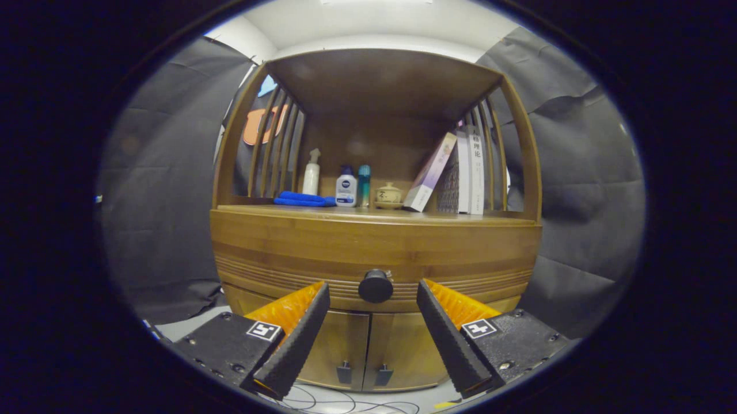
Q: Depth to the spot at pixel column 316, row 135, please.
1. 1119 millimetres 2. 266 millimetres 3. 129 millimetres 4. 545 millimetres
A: 4. 545 millimetres
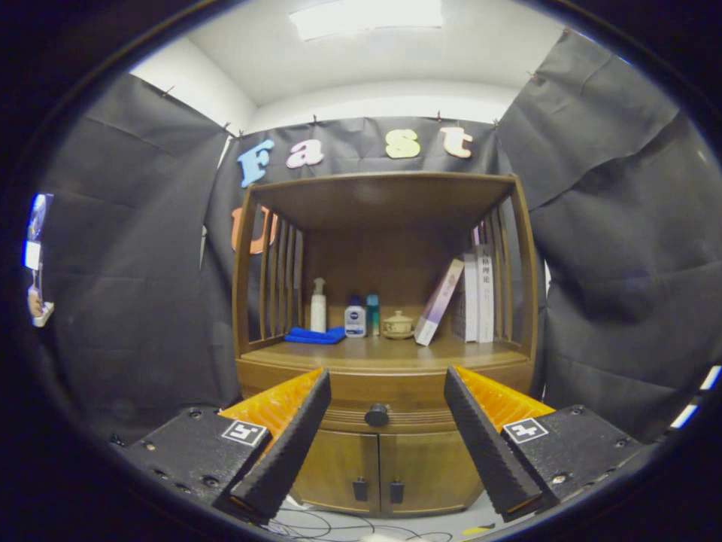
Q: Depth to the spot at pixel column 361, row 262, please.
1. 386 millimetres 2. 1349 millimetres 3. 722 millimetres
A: 3. 722 millimetres
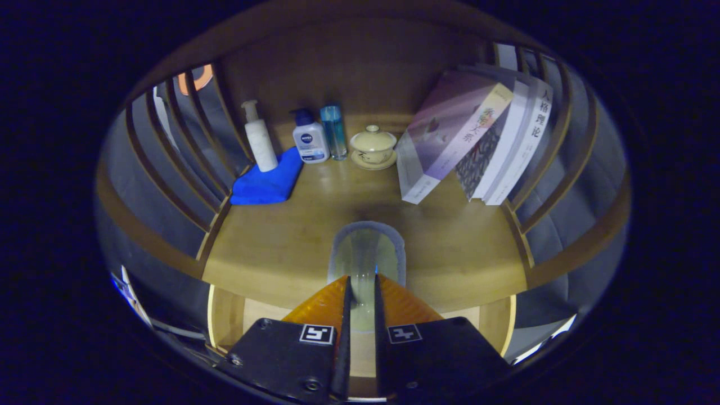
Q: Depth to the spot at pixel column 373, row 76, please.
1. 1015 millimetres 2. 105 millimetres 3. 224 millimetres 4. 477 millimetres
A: 3. 224 millimetres
